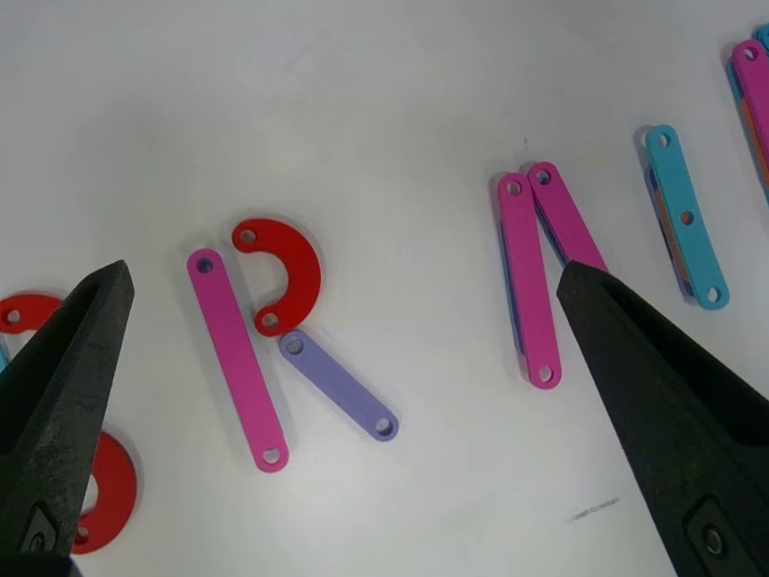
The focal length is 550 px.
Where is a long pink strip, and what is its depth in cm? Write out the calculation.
Location: (511, 193)
Edges: (509, 174), (549, 388)
Span in the image = √((549 − 509)² + (388 − 174)²) = 218 px
Physical span ≈ 13.1 cm
Depth = focal length × physical span ÷ span in the image = 550 × 13.1 ÷ 218 = 33.1 cm
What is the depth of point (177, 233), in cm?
32.0
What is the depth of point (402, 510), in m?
0.327
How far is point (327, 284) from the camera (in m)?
0.327
